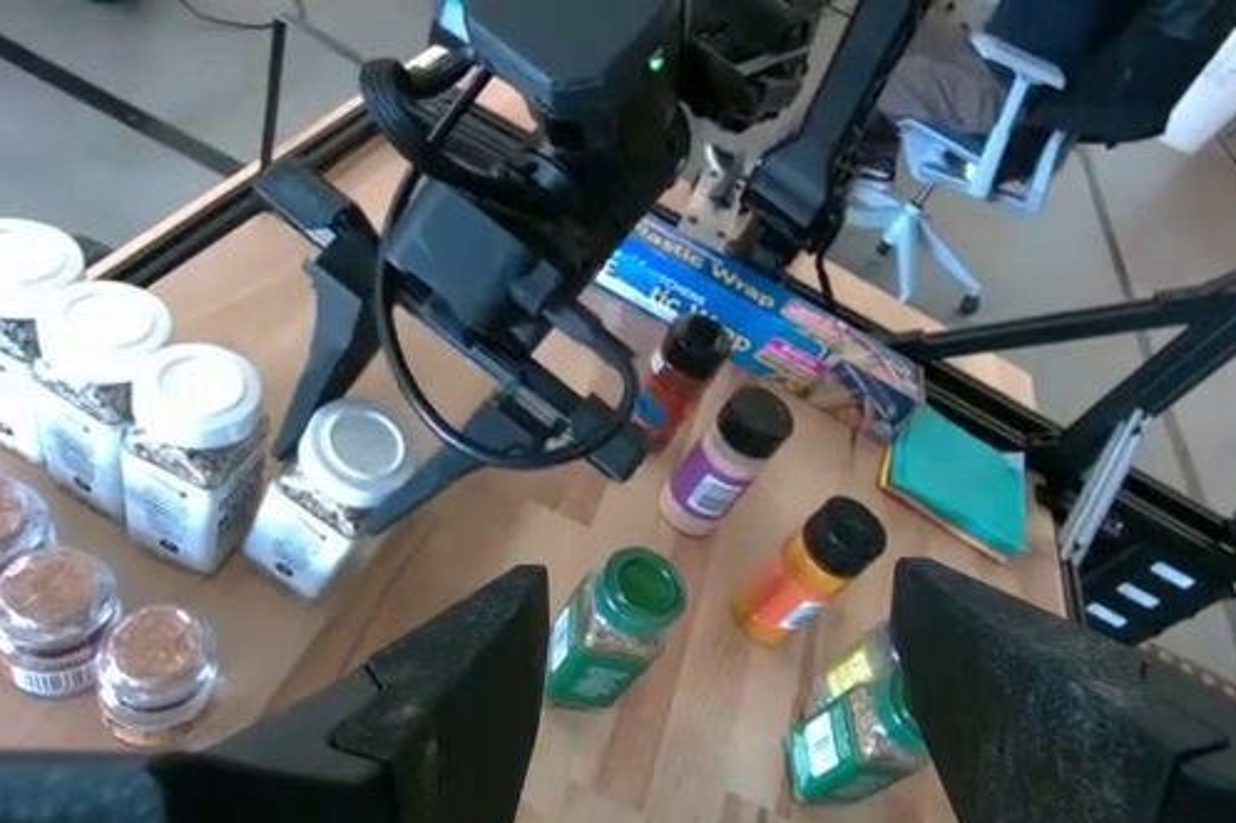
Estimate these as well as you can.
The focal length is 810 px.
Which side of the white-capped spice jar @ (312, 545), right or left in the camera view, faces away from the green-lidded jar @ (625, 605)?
left
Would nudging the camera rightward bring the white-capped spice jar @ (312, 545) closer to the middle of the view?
no
